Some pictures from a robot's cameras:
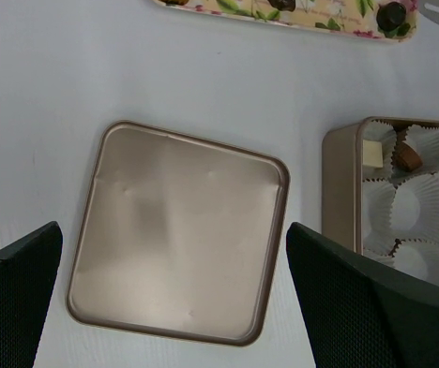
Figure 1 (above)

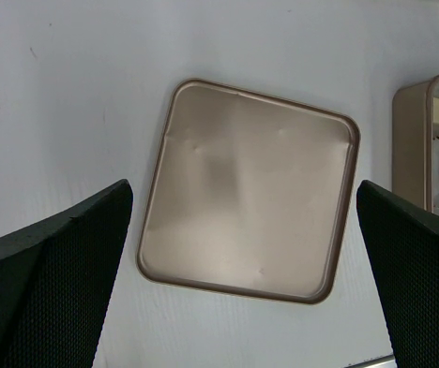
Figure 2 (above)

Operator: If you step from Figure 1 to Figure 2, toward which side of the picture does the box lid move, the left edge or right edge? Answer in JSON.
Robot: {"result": "right edge"}
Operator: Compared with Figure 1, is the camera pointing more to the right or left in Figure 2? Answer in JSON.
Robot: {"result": "left"}
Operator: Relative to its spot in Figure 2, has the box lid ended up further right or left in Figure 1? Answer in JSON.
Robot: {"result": "left"}
